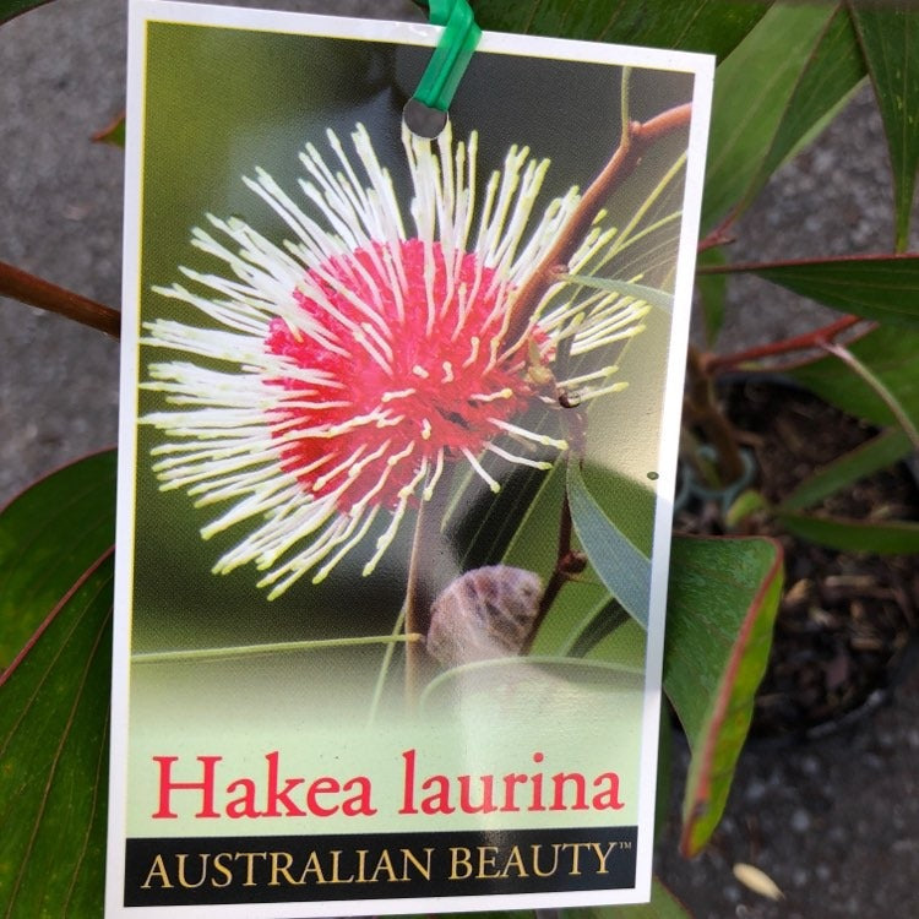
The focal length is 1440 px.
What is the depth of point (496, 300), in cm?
22.9
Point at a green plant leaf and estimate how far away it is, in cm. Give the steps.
Position in the image: (718, 659)
Endpoints: (699, 850), (728, 539)
Apparent size = sqrt((728 - 699)**2 + (850 - 539)**2) = 312 px
Real size ~ 4.8 cm
Distance = focal length * real size / apparent size = 1440 * 4.8 / 312 = 22.2 cm
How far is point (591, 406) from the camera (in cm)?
23.6
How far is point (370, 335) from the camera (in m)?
0.23
